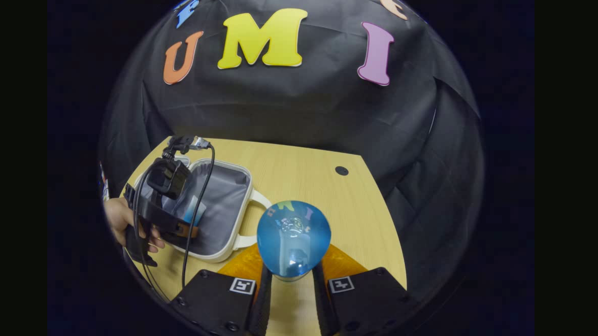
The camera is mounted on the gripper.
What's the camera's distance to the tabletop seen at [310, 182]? Close to 54 cm.
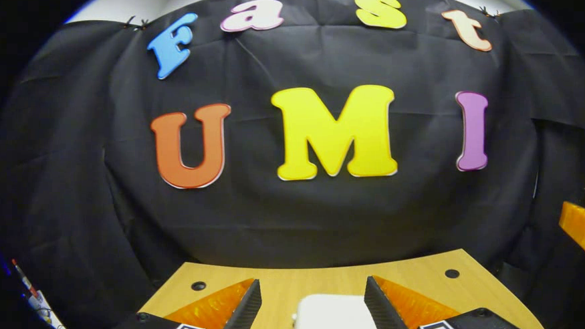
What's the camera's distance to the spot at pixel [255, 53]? Close to 55 cm.
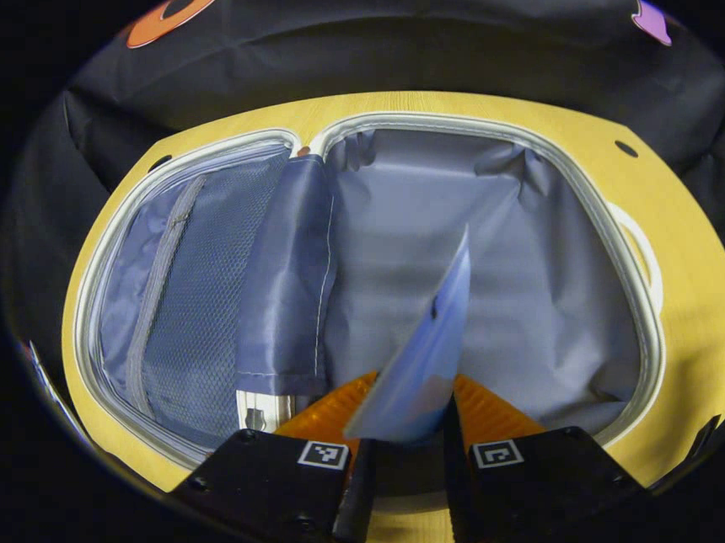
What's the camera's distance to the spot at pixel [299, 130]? Close to 30 cm.
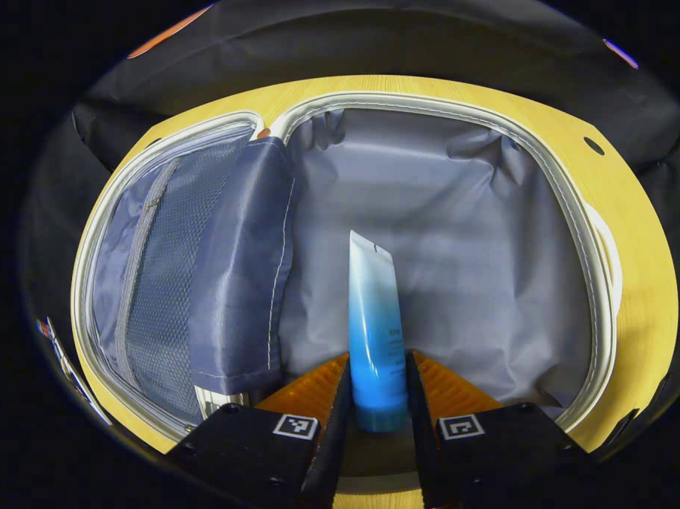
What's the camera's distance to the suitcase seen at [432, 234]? Close to 15 cm.
